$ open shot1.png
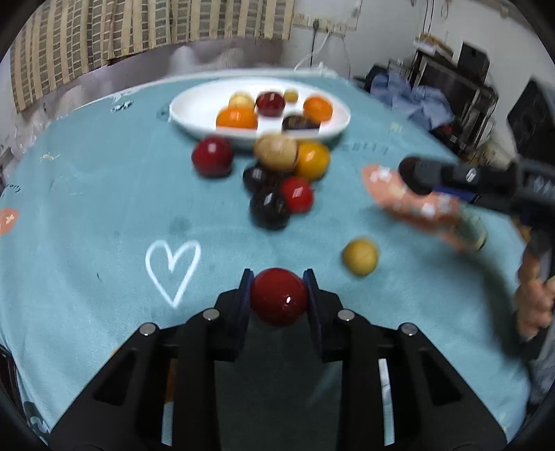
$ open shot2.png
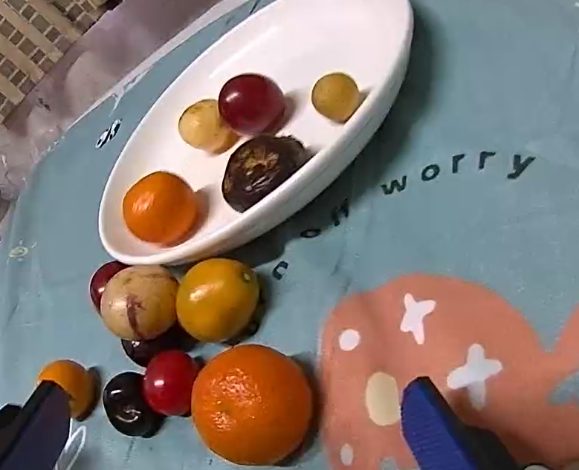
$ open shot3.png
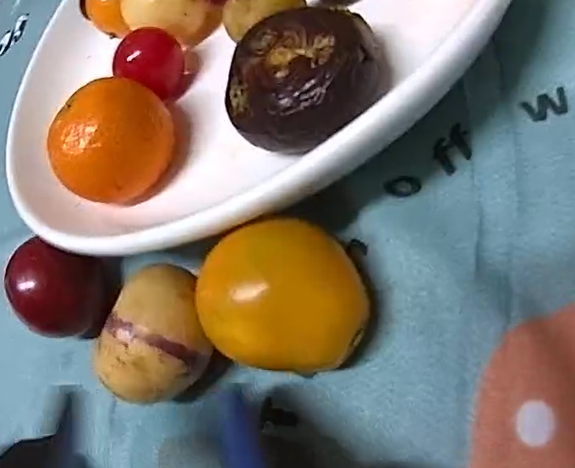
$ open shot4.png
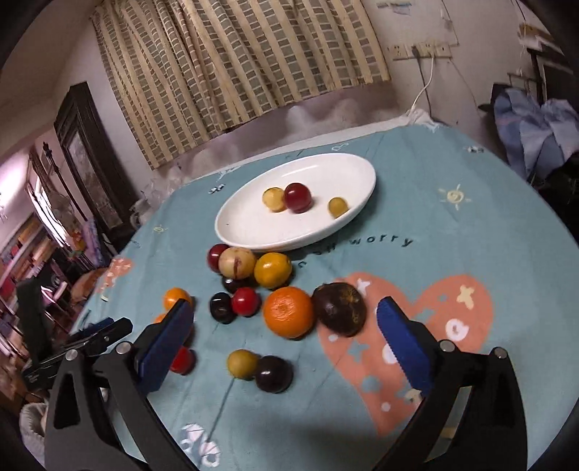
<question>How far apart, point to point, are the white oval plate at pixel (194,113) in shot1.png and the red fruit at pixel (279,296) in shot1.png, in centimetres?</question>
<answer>28.8 cm</answer>
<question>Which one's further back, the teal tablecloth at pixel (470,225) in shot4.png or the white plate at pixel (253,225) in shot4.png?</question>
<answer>the white plate</answer>
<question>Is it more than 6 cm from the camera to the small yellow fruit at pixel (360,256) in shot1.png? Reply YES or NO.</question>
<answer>YES</answer>
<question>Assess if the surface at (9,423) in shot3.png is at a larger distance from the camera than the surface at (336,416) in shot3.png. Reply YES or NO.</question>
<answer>YES</answer>
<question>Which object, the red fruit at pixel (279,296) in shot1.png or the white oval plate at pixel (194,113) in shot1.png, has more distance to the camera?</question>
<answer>the white oval plate</answer>
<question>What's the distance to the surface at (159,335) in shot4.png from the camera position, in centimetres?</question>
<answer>7.2 cm</answer>
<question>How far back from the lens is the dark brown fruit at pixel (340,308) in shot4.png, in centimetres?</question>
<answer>15.8 cm</answer>
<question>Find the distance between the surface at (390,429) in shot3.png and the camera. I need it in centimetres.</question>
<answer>11.1 cm</answer>
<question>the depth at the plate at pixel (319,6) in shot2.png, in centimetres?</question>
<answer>32.0 cm</answer>
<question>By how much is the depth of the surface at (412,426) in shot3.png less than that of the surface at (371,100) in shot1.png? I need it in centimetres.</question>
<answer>30.2 cm</answer>
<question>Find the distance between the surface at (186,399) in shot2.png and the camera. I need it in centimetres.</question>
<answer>19.4 cm</answer>
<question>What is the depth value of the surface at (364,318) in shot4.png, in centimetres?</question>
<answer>16.3 cm</answer>
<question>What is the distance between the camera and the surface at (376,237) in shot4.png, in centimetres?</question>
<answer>23.5 cm</answer>
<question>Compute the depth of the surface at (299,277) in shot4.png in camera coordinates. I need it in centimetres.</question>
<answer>23.5 cm</answer>
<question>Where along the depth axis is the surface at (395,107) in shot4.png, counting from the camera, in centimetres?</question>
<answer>85.2 cm</answer>
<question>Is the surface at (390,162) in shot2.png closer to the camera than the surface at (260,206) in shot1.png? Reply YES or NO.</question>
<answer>NO</answer>
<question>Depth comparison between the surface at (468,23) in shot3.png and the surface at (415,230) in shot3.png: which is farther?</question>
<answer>the surface at (415,230) in shot3.png</answer>
